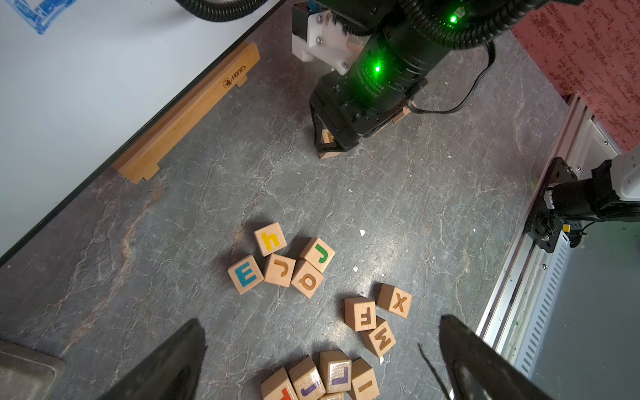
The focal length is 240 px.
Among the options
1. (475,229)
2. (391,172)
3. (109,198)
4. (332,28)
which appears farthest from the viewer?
(475,229)

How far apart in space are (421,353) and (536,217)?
0.339 meters

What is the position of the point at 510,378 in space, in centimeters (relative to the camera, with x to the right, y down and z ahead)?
(5.1, 4.4, 6.4)

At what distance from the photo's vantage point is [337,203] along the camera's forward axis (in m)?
0.341

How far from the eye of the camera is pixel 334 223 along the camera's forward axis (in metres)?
0.335

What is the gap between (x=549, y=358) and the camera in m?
0.418

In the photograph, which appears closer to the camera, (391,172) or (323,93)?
(323,93)

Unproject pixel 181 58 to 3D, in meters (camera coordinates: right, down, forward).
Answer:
(-0.135, -0.129, 0.230)

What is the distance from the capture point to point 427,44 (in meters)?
0.159

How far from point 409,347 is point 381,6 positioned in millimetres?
375

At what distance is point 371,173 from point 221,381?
307 mm

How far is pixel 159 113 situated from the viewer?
0.238 m

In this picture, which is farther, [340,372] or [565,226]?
[565,226]

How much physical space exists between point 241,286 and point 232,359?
8.2cm

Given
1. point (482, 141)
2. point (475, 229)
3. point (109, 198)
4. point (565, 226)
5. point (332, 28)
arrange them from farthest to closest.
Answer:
point (565, 226), point (482, 141), point (475, 229), point (109, 198), point (332, 28)

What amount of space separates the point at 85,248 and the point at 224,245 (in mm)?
131

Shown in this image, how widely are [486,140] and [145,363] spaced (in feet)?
1.840

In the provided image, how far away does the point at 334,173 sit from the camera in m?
0.347

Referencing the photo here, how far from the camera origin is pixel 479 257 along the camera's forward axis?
408 mm

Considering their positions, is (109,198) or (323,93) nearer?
(323,93)

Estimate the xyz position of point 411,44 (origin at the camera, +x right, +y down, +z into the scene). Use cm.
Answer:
(6.4, -10.2, 16.4)

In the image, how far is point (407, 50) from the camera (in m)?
0.168

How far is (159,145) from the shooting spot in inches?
9.09
